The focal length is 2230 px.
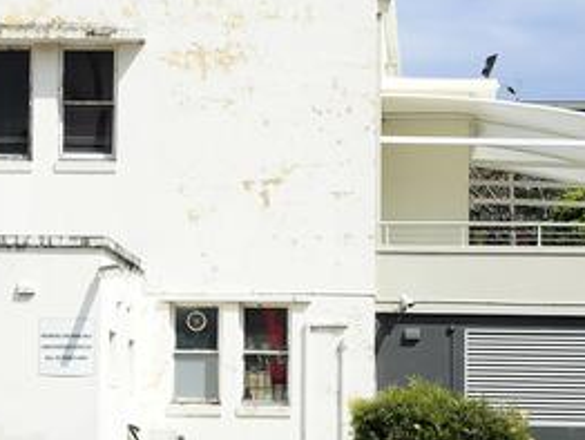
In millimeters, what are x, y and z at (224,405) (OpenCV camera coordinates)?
(-1044, 2842, 34198)

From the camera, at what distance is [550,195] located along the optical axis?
66642 mm

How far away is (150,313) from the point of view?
34.2 meters

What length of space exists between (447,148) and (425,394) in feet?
25.1

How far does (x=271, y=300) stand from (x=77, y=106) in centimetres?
428

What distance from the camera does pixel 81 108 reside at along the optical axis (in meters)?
34.6

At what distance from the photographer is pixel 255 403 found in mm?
34297

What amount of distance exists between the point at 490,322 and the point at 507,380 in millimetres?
937

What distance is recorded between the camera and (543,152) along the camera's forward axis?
39282 mm

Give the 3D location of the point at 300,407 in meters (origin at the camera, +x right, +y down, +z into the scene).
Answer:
(0.12, 2.87, 34.16)

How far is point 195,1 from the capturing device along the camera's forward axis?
114 feet

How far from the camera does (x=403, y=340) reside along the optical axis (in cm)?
3484

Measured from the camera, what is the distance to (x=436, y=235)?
38709 mm

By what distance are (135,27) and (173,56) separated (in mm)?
747

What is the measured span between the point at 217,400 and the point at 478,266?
4.57 meters

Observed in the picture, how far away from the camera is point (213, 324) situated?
3452 cm

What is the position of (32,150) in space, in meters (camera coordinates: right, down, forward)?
(-4.02, -1.07, 34.32)

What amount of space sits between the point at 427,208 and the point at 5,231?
8.24 m
